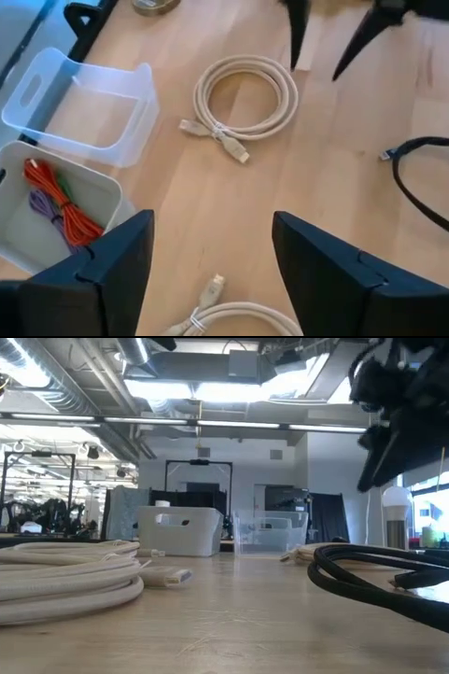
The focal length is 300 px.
Input: How far must the end effector travel sideways and vertically to aim directly at the white bin near x=22, y=238? No need to be exact. Write numbers in words.
Output: Twenty-four centimetres to the left, eighteen centimetres down
